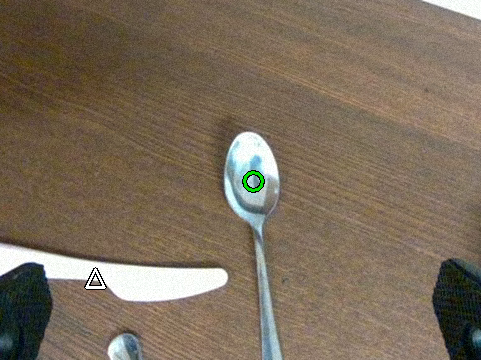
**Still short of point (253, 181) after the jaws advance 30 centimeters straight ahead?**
no

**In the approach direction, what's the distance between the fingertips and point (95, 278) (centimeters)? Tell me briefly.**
Roughly 13.5 centimeters.

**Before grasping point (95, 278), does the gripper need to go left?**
yes

